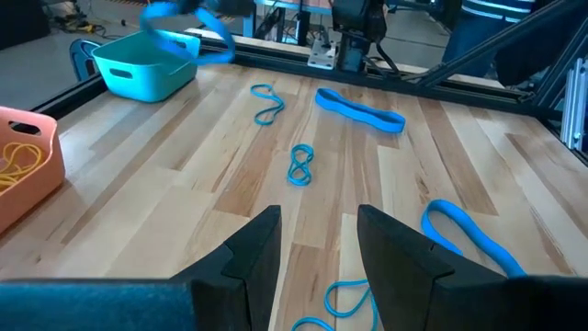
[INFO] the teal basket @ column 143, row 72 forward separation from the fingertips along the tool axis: 0.308 metres
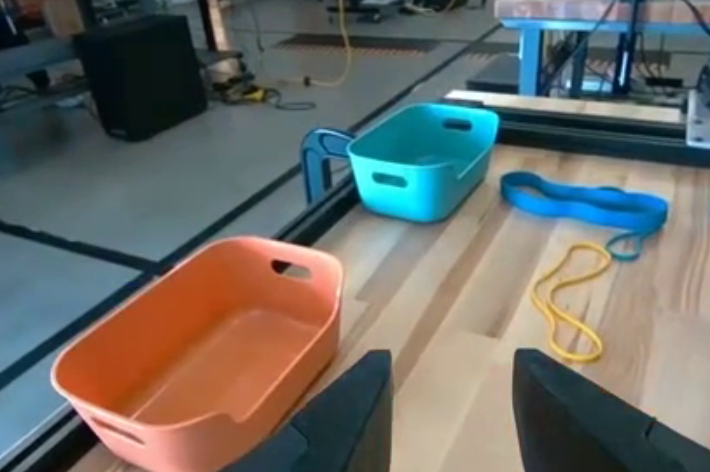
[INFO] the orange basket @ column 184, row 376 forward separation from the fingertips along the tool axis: 0.209 metres
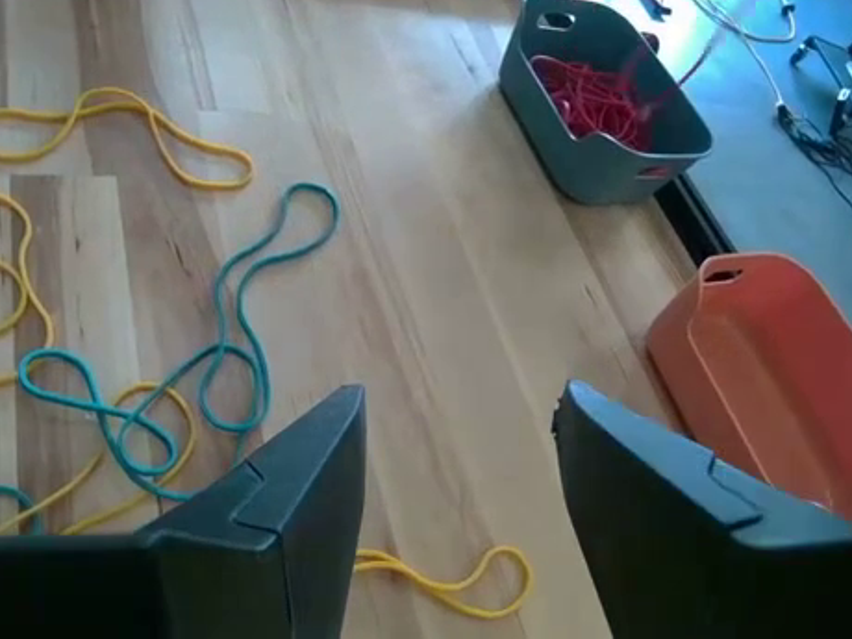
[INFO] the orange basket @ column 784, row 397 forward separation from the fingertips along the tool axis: 0.229 metres
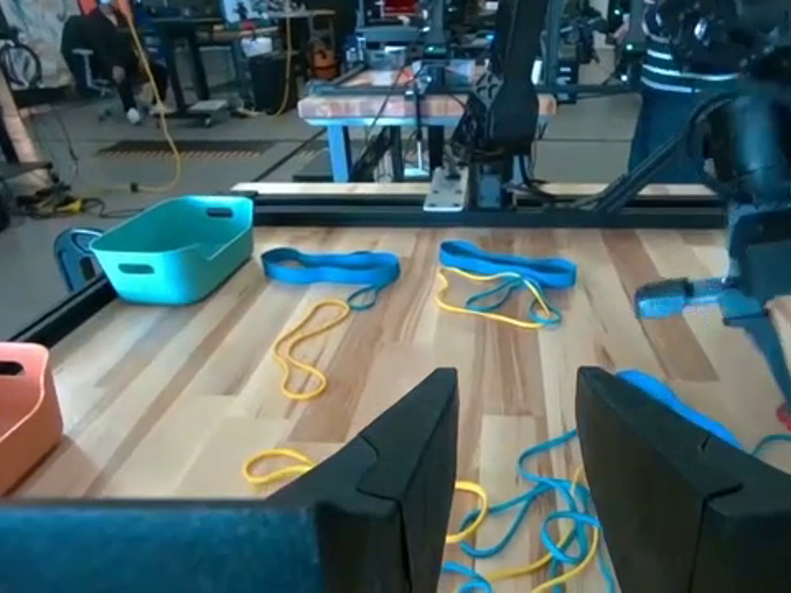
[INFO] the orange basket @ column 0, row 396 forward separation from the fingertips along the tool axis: 0.209 metres
